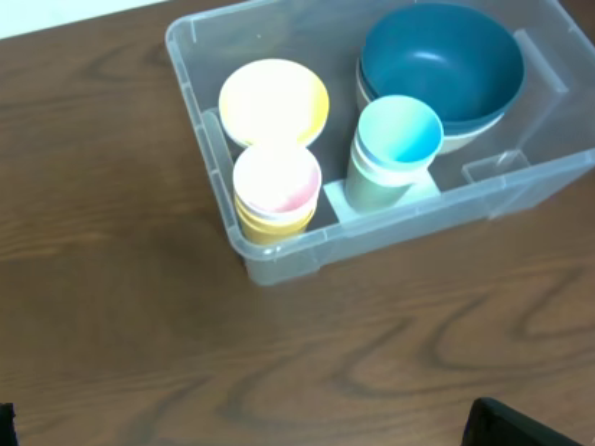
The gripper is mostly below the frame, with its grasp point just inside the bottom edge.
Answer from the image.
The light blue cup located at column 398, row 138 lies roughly 403 mm from the fingertips.
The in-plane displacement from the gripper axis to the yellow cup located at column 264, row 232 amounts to 29 mm to the right and 88 mm down.
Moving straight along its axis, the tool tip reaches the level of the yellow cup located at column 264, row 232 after 311 mm.
